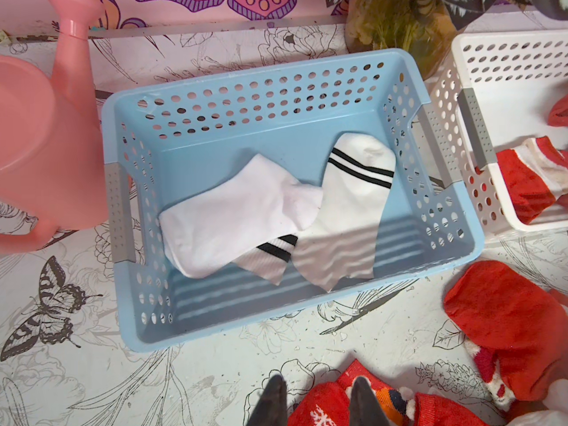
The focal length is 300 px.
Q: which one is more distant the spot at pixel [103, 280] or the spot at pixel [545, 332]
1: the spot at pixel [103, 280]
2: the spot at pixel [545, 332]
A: 1: the spot at pixel [103, 280]
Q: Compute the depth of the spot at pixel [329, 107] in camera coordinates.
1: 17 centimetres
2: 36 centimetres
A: 2: 36 centimetres
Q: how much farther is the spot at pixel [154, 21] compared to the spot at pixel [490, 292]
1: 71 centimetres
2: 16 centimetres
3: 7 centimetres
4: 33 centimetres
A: 2: 16 centimetres
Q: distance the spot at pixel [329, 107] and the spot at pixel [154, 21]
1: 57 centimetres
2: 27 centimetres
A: 2: 27 centimetres
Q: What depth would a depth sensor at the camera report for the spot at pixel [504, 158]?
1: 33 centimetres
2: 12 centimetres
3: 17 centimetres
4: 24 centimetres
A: 1: 33 centimetres
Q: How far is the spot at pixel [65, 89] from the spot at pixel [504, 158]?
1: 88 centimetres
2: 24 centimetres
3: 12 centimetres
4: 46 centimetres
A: 4: 46 centimetres
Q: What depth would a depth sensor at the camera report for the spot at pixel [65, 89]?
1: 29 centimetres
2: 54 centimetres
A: 1: 29 centimetres
